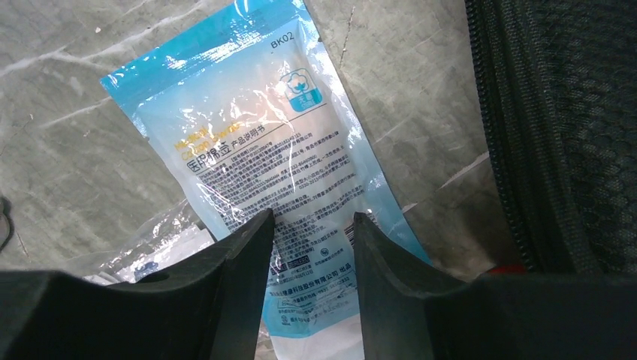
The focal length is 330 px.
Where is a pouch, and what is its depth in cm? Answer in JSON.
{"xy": [262, 166], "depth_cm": 14.7}
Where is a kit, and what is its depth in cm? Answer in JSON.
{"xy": [572, 135], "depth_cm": 7.7}
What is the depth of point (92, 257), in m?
0.176
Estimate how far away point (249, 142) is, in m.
0.146
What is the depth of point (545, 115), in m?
0.078
